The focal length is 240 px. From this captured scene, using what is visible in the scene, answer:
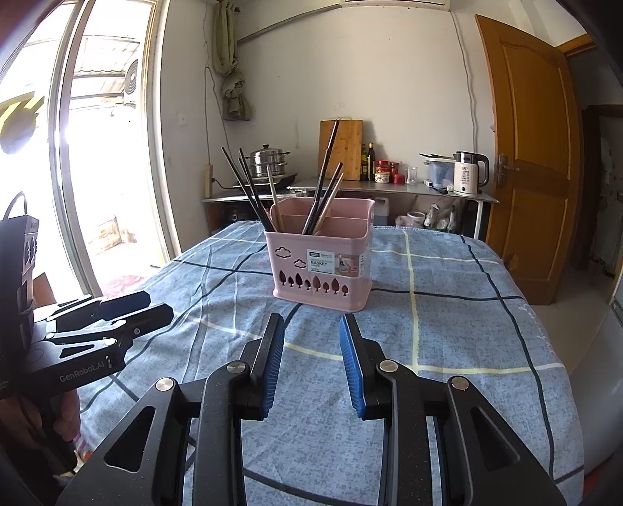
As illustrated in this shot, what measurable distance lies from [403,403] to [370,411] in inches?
0.49

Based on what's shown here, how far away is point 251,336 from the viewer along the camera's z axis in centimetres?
29.3

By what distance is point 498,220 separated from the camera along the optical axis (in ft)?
3.60

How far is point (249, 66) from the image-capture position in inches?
56.59

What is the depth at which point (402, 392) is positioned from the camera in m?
0.06

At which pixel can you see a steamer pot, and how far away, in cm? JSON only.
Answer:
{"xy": [268, 160], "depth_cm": 144.9}

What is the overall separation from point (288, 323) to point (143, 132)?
1.54 meters

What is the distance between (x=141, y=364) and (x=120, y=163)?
3.53 meters

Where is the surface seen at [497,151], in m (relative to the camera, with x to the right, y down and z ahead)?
(1.069, -0.628, 0.942)

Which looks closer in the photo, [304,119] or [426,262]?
[426,262]

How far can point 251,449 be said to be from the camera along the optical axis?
0.16m

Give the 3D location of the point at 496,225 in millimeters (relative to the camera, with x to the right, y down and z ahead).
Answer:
(1130, -217, 1116)

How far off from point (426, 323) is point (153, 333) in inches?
15.35

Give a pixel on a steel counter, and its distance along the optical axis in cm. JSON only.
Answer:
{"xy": [389, 189], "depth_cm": 120.7}

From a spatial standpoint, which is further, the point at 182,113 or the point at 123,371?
the point at 182,113

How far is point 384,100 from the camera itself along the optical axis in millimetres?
1330

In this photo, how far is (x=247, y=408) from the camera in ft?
0.21

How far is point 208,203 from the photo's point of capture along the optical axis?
1.55m

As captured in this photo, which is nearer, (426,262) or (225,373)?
(225,373)
